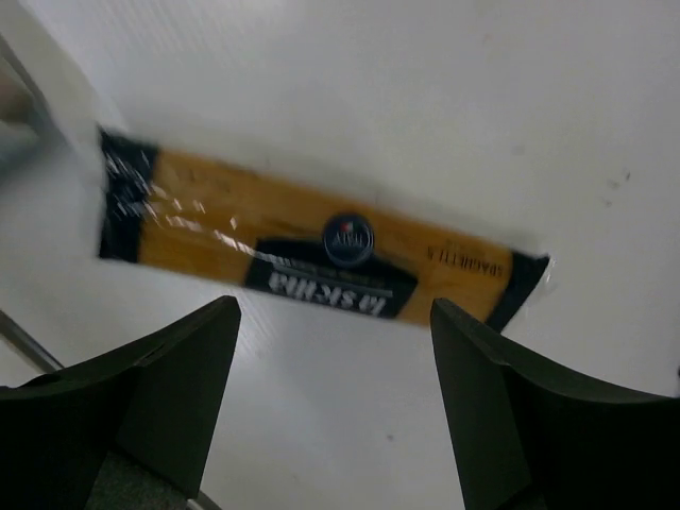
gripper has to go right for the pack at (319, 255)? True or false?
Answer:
false
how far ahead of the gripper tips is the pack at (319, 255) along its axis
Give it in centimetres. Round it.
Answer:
About 7 cm, forward only.
